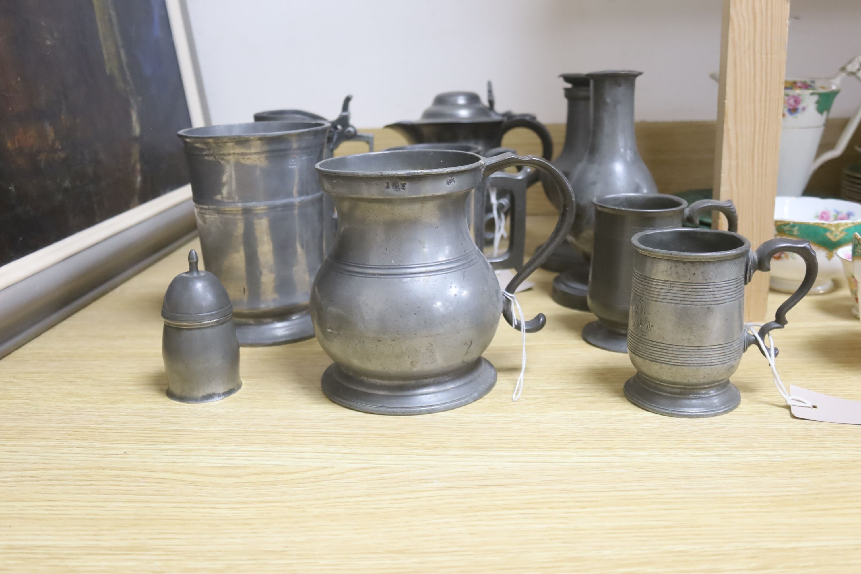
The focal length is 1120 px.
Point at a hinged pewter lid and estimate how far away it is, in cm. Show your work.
Location: (461, 108)
Edges: (422, 113), (492, 105)
Size in the image = √((492 - 422)² + (113 - 105)²) = 70 px
Real size ≈ 5.9 cm
Depth = focal length · real size / size in the image = 1120 · 5.9 / 70 = 94.4 cm
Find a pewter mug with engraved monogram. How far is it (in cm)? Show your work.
Location: (414, 281)
Edges: (393, 413), (435, 150)
Size in the image = √((435 - 393)² + (413 - 150)²) = 266 px
Real size ≈ 15.6 cm
Depth = focal length · real size / size in the image = 1120 · 15.6 / 266 = 65.7 cm
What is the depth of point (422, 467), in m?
0.61
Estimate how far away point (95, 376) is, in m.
0.73
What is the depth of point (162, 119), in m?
1.02
